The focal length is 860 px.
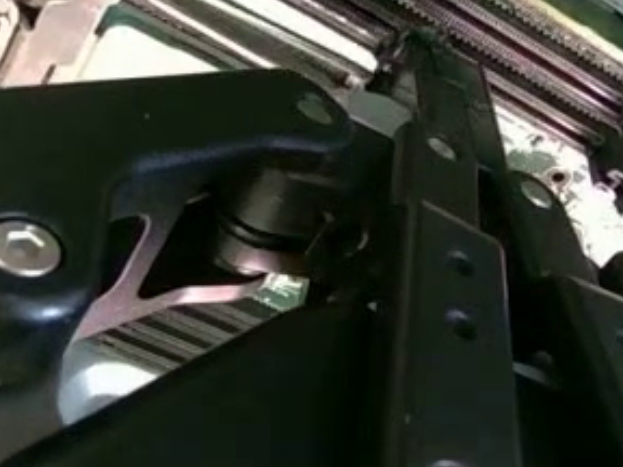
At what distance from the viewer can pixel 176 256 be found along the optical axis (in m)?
0.111

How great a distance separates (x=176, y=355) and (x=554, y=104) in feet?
0.413

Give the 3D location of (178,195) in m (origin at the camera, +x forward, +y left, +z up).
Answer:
(0.101, 0.015, 0.005)

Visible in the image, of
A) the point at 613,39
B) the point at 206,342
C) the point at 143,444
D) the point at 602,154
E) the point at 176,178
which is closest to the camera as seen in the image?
the point at 143,444

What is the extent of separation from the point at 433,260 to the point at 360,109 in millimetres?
43

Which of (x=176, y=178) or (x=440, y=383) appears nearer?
(x=440, y=383)

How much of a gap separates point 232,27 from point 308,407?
4.05 inches

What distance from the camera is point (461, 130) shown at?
13.4 cm

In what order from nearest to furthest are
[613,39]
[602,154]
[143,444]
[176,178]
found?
[143,444], [176,178], [613,39], [602,154]

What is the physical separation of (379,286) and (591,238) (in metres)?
0.121

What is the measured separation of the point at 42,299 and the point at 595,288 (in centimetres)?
6.3

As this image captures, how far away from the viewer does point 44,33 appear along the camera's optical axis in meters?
0.166

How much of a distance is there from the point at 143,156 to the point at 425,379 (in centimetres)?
3.9

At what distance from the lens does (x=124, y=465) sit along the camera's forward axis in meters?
0.067

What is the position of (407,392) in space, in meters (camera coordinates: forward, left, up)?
(0.074, -0.008, -0.013)

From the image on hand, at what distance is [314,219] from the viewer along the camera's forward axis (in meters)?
0.115

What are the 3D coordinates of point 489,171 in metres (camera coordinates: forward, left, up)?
(0.130, -0.027, 0.009)

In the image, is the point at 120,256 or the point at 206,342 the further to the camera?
the point at 206,342

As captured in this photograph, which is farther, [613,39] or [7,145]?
[613,39]

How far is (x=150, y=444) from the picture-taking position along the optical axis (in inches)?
2.72

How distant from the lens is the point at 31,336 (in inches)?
2.91

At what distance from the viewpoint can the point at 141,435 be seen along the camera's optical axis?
0.069 m

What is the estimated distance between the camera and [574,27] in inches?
4.84
